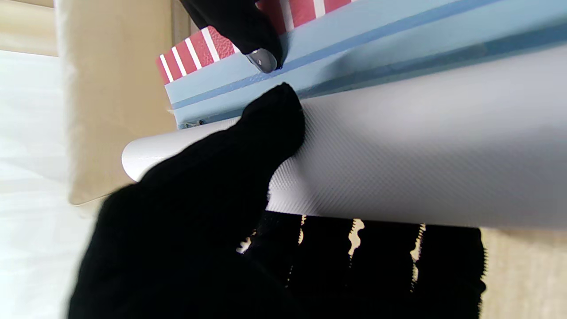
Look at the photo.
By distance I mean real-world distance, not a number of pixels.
The estimated distance from the spot at pixel (512, 282) to the spot at pixel (54, 147) is 63 centimetres.
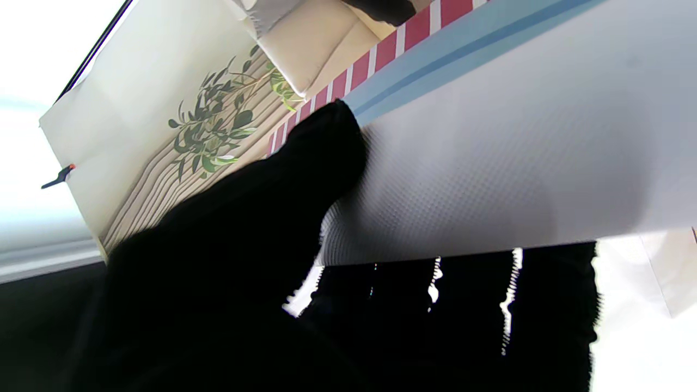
The estimated distance from the spot at pixel (117, 100) to the spot at pixel (298, 88) is 56 centimetres.
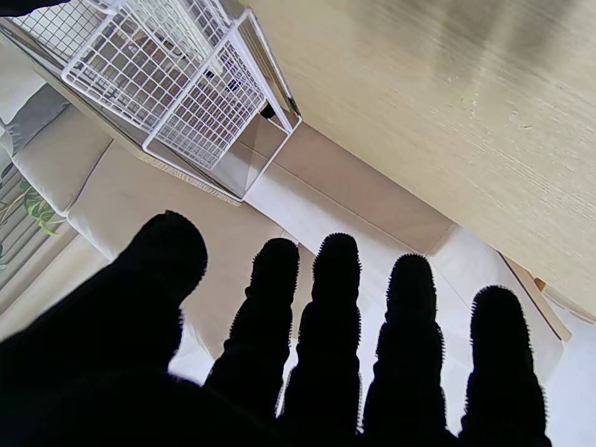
The estimated distance from the spot at pixel (595, 346) to the spot at pixel (502, 126) is 44 centimetres.
